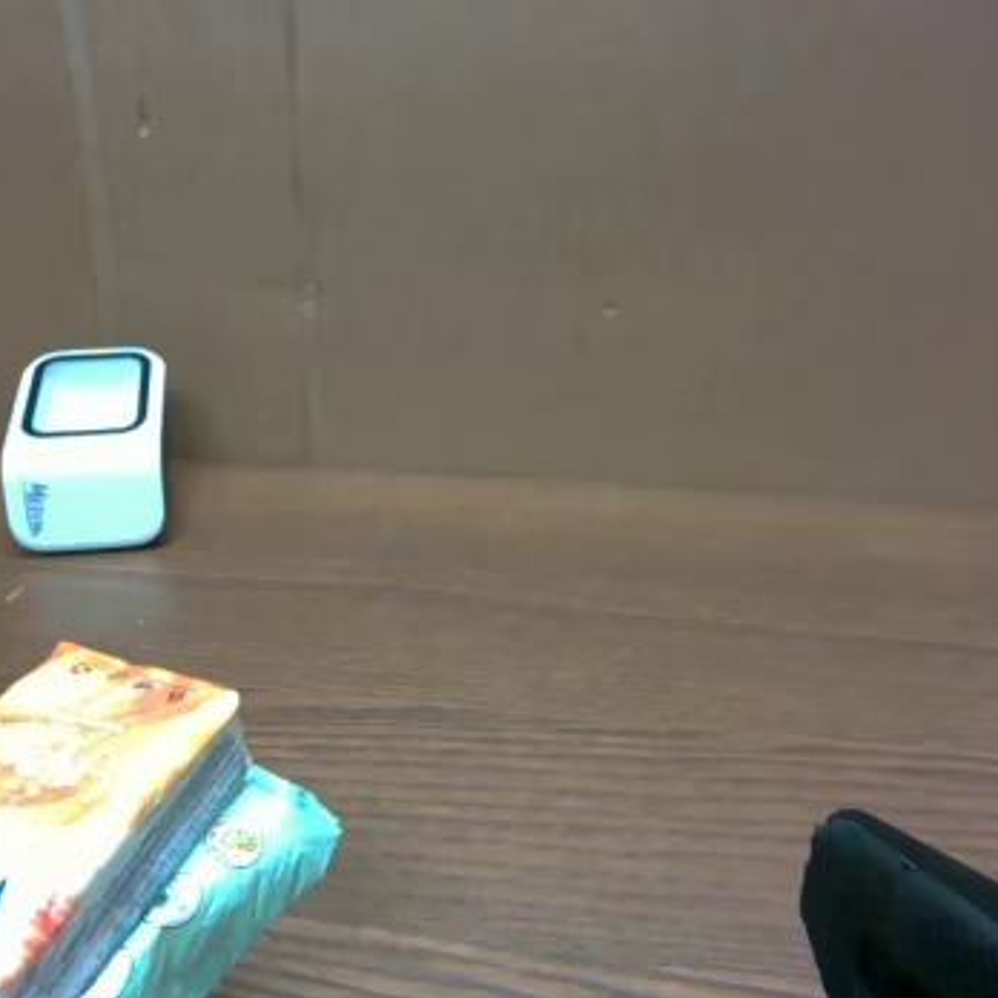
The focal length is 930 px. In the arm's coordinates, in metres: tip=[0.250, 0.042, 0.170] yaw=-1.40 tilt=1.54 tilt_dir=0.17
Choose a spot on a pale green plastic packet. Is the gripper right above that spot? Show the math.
Pale green plastic packet: pixel (253, 864)
Going straight down, the gripper lands: below the image
Offset right in the image ≈ -0.025 m
Offset up in the image ≈ 0.072 m
Image right, in the arm's axes = (cos(yaw), sin(yaw)) = (cos(-1.40), sin(-1.40)) = (0.170, -0.985)
Image up, in the arm's axes = (-sin(yaw), cos(yaw)) = (0.985, 0.170)
Move = offset right * image right + offset up * image up = -0.025 * (0.170, -0.985) + 0.072 * (0.985, 0.170) = (0.067, 0.037) m
New position = tip + move = (0.250, 0.042) + (0.067, 0.037) = (0.317, 0.079) m
Distance to move = sqrt(0.067^2 + 0.037^2) = 0.077 m
Lined up (within 0.02 m)? 0.077 >= 0.02, so no
